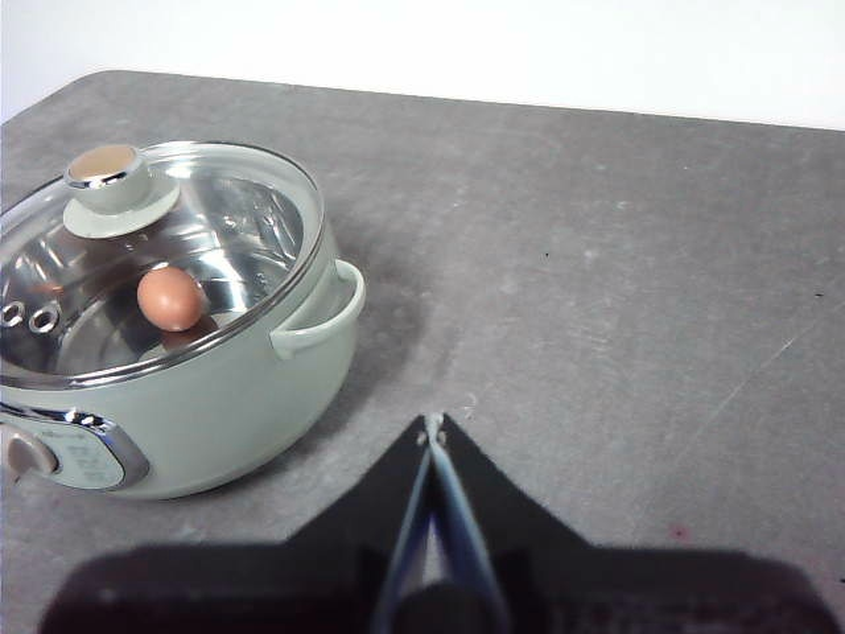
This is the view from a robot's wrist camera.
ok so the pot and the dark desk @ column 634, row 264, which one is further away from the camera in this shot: The dark desk
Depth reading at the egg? 42 centimetres
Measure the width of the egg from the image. 5 centimetres
